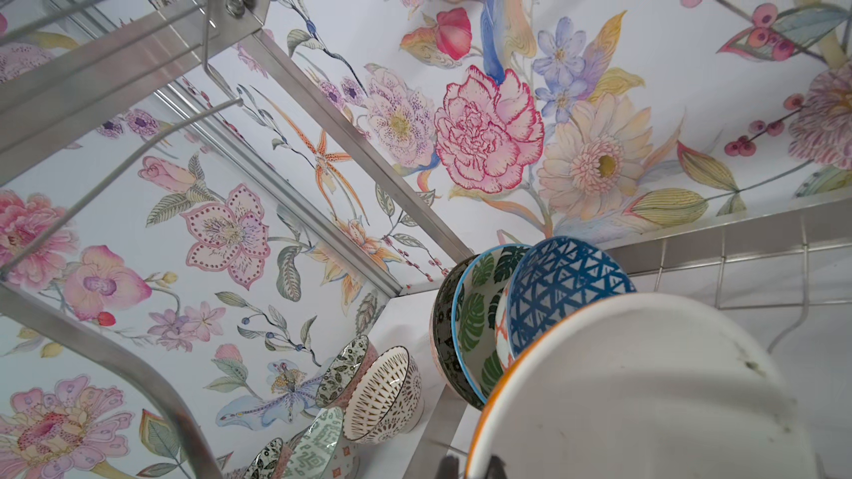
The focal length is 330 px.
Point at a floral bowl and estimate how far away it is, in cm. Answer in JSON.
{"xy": [487, 275], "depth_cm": 25.1}
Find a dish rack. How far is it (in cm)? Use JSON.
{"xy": [843, 225], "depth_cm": 17.9}
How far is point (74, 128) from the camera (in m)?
0.16
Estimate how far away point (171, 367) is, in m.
0.55
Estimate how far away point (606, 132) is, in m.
0.32
